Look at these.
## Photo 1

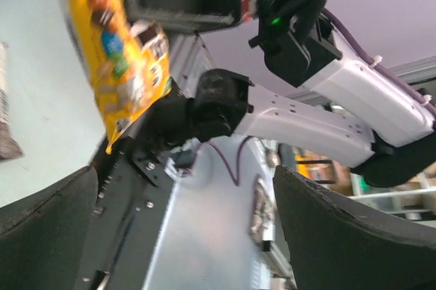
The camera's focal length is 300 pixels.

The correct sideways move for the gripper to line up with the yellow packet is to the left.
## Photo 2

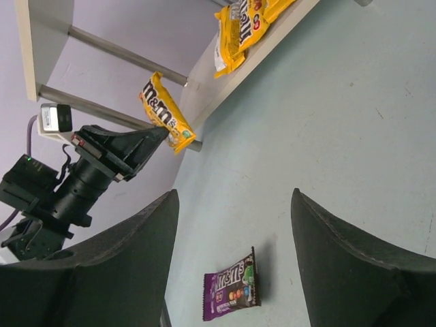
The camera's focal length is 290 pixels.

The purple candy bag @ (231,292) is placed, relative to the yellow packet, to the right in this shot.
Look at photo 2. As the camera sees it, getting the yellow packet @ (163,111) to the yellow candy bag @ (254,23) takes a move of 0.132 metres right, 0.100 metres up and 0.064 metres back.
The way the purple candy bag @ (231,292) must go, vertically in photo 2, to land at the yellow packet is up.
